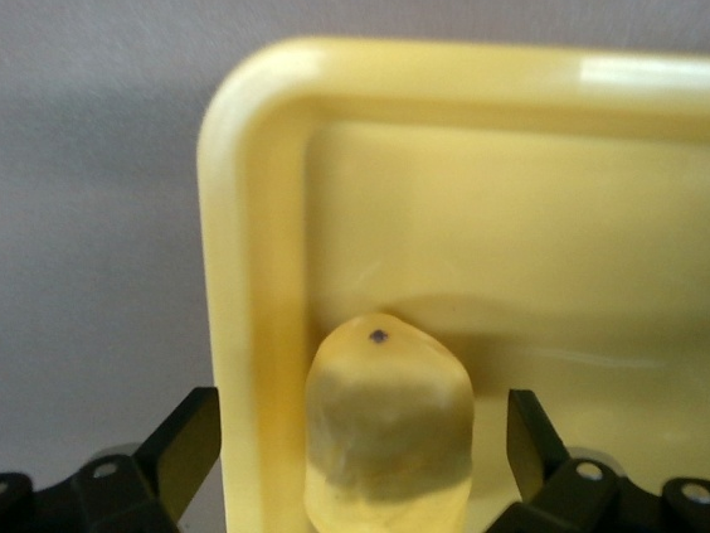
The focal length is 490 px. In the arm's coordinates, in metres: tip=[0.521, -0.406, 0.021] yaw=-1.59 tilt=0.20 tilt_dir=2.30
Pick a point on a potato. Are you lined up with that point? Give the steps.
Potato: at (389, 426)
Spot straight below the gripper: (364, 420)
Gap right in the picture ≈ 0.012 m
Gap up in the picture ≈ 0.009 m
Picture right, in the arm's axes = (cos(yaw), sin(yaw)) = (cos(-1.59), sin(-1.59)) = (-0.019, -1.000)
Picture up, in the arm's axes = (-sin(yaw), cos(yaw)) = (1.000, -0.019)
Move = gap right * picture right + gap up * picture up = 0.012 * (-0.019, -1.000) + 0.009 * (1.000, -0.019) = (0.009, -0.012) m
Target = tip + move = (0.521, -0.406) + (0.009, -0.012) = (0.530, -0.418) m
Length of the move = sqrt(0.009^2 + (-0.012)^2) = 0.015 m
Lined up (within 0.02 m)? 0.015 < 0.02, so yes
